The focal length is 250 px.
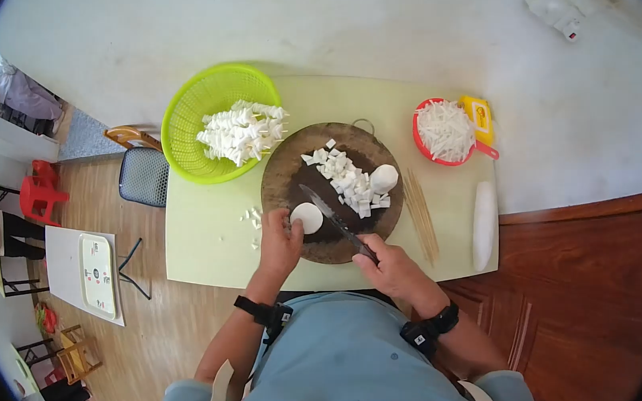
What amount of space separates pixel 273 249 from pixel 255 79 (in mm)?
419

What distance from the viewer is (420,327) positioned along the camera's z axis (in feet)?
1.051

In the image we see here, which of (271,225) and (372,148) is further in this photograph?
(372,148)

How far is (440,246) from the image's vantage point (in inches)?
23.56

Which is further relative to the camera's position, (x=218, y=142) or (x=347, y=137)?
(x=347, y=137)

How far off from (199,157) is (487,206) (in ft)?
2.559

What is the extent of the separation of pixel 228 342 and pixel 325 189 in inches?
15.04

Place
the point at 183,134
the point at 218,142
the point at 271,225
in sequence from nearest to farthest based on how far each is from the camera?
the point at 271,225
the point at 218,142
the point at 183,134

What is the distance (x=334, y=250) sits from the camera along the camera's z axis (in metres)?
0.553

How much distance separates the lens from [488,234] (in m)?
0.543

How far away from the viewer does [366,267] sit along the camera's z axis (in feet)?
1.205

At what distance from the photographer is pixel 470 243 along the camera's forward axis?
584 millimetres

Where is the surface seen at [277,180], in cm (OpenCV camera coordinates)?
(-10.1, -4.6, 56.3)

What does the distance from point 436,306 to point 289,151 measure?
17.72 inches

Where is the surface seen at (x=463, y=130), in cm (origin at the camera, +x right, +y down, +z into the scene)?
(33.7, -16.3, 49.5)

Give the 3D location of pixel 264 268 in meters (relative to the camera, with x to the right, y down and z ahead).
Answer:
(-0.097, 0.118, 0.406)

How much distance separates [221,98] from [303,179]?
0.332 meters

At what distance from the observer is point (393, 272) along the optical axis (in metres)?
0.341

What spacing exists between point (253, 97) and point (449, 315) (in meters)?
0.657

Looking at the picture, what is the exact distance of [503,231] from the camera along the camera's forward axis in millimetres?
595

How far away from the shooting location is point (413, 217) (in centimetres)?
60.6

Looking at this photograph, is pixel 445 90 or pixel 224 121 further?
pixel 445 90

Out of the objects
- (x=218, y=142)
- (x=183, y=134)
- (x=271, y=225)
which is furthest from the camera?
(x=183, y=134)
